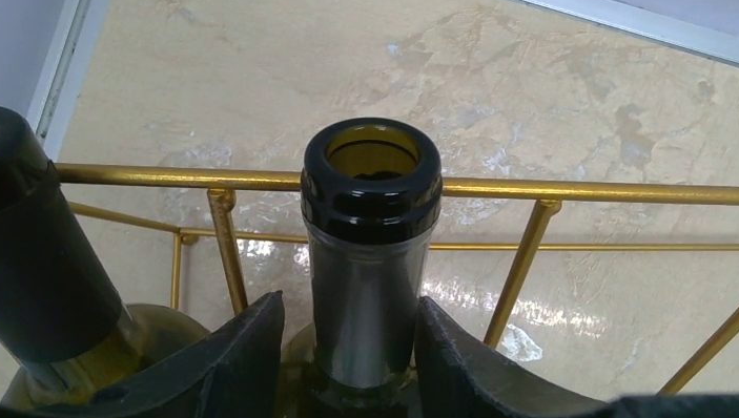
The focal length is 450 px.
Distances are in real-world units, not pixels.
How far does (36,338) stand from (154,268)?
8.54 inches

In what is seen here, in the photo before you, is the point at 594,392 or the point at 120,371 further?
the point at 594,392

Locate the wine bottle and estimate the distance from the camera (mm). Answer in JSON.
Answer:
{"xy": [371, 233], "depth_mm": 87}

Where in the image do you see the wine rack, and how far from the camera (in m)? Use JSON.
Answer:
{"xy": [602, 193], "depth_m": 0.115}

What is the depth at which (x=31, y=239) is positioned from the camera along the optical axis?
0.094m

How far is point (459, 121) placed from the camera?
0.333m

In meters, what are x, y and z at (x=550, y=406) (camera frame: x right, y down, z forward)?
(0.025, 0.027, 0.061)

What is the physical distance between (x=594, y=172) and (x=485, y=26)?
13.6 centimetres

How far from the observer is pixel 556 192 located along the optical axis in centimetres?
11.5

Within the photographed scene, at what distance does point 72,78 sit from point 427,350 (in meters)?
0.352

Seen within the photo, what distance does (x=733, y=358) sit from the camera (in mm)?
321

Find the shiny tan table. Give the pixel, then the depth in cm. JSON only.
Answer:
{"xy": [550, 66], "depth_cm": 34.0}

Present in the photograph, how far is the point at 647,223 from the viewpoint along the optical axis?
329 mm

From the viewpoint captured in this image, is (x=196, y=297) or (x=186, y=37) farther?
(x=186, y=37)

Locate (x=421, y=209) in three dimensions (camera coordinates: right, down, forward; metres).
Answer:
(0.010, 0.000, 0.087)

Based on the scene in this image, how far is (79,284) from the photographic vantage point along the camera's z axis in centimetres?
10.8

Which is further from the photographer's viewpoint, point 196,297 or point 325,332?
point 196,297

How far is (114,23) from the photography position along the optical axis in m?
0.333

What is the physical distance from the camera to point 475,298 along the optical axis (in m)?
0.319

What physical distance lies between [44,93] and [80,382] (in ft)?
1.008
